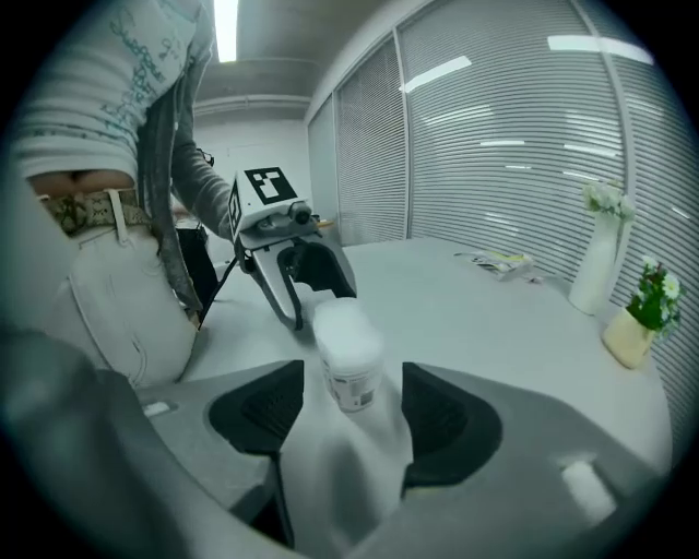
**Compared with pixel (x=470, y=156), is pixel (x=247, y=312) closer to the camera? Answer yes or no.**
Yes

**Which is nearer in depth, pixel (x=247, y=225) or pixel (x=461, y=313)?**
Pixel (x=247, y=225)

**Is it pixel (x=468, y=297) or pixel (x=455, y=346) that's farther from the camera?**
Pixel (x=468, y=297)

